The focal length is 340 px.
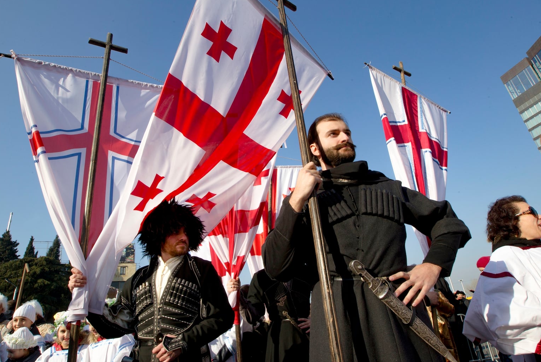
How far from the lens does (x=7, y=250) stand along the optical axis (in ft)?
146

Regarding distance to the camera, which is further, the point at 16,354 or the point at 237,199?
the point at 16,354

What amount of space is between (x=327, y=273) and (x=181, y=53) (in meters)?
2.35

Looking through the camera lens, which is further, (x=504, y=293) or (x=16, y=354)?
(x=16, y=354)

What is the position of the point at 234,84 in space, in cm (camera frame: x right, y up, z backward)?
(-34, 90, -320)

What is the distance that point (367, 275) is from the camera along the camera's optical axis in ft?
4.95

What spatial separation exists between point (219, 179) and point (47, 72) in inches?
111

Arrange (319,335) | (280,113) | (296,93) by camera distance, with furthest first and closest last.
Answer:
(280,113) > (296,93) > (319,335)

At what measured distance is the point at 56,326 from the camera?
213 inches

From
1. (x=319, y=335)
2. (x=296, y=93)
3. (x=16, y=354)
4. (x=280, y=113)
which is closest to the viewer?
(x=319, y=335)

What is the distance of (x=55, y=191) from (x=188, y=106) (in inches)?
54.5

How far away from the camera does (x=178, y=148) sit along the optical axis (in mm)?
2861

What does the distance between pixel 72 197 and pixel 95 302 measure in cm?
140

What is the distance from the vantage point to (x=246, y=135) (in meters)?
3.24

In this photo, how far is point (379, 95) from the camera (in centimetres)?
565

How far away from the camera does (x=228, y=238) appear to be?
16.4 ft

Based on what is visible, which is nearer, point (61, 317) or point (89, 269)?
point (89, 269)

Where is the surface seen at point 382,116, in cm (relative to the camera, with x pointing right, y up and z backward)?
(180, 104, -558)

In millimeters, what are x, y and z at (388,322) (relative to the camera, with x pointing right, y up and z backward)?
(505, -609, -1487)

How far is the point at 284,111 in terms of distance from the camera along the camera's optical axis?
342cm

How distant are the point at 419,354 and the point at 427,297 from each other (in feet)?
4.15

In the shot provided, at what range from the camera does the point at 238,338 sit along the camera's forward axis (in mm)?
4286

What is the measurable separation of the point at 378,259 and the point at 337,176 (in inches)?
21.7
